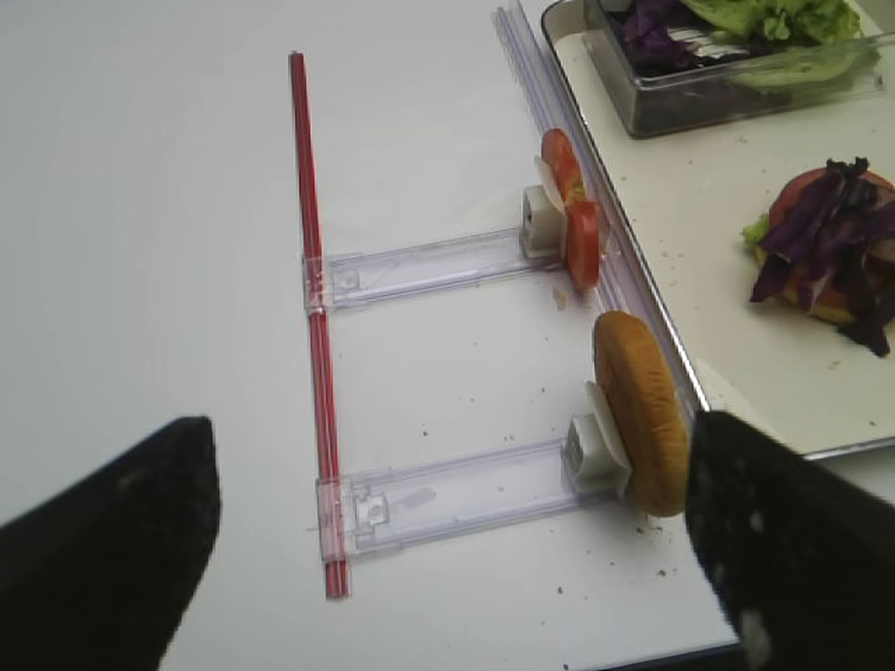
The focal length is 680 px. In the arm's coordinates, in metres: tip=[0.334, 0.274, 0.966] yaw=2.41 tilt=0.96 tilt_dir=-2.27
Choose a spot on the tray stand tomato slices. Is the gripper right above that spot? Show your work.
Tray stand tomato slices: pixel (574, 224)
Going straight down, the gripper lands at: (468, 639)
Error right in the image ≈ 0.060 m
Error up in the image ≈ 0.187 m
Image right, in the arm's axes = (cos(yaw), sin(yaw)) = (cos(2.41), sin(2.41)) = (-0.744, 0.668)
Image up, in the arm's axes = (-sin(yaw), cos(yaw)) = (-0.668, -0.744)
Move = error right × image right + error up × image up = 0.060 × (-0.744, 0.668) + 0.187 × (-0.668, -0.744) = (-0.170, -0.099) m
Goal = tip + move = (0.334, 0.274) + (-0.170, -0.099) = (0.164, 0.175) m
Distance to move = √((-0.170)² + (-0.099)²) = 0.197 m
Lined up (within 0.02 m)? 0.197 ≥ 0.02, so no
